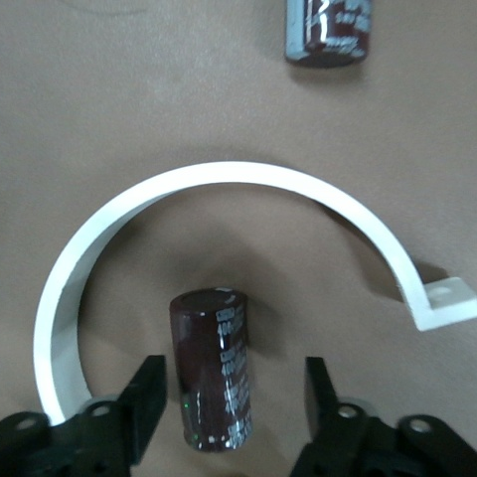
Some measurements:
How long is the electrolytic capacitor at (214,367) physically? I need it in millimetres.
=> Approximately 66 mm.
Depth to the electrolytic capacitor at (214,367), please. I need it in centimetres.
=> Looks like 15.0 cm.
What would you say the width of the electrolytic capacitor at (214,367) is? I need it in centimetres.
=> roughly 2.9 cm
